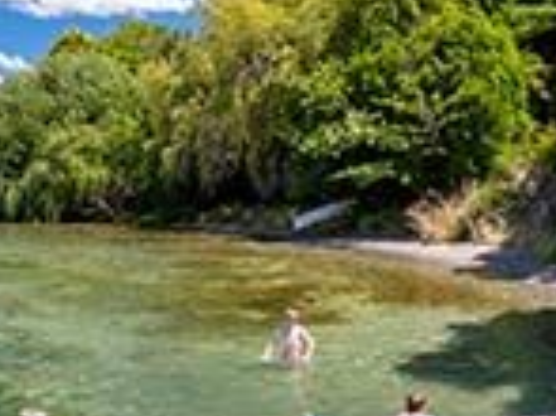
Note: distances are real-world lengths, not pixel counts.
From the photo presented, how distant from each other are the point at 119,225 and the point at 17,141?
10074 millimetres

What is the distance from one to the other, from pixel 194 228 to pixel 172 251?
9.70m

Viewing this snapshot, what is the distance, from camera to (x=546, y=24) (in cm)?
4758

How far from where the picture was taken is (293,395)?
1855 cm

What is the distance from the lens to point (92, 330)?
24.9 m

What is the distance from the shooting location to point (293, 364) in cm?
2054

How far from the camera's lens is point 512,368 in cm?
2001

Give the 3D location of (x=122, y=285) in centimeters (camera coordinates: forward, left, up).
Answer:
(3181, 327, -162)

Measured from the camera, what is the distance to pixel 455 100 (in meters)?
42.8

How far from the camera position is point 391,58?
4450cm

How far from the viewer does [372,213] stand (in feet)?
146

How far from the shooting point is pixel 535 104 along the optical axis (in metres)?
48.8

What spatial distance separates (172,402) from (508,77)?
91.1ft

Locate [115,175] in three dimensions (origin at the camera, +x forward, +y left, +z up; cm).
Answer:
(5736, 624, 136)

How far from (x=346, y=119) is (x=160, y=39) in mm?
22084

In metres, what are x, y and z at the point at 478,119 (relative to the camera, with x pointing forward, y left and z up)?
(42.89, -6.07, 2.70)
